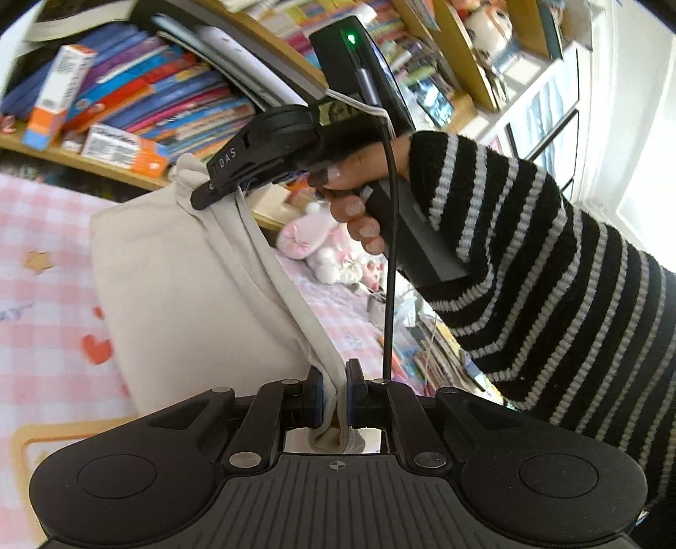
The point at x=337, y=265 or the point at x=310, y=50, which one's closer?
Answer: point at x=310, y=50
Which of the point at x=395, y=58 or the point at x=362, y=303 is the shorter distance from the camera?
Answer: point at x=395, y=58
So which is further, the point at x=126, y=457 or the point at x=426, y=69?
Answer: point at x=426, y=69
